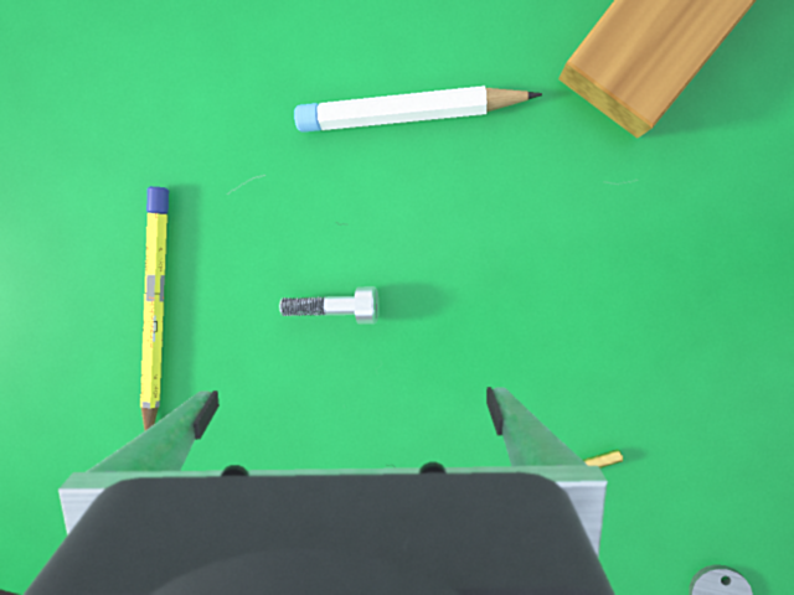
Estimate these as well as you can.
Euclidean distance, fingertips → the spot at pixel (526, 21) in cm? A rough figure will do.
~17 centimeters
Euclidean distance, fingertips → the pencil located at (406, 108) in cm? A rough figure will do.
~13 centimeters
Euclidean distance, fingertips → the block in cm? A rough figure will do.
~16 centimeters
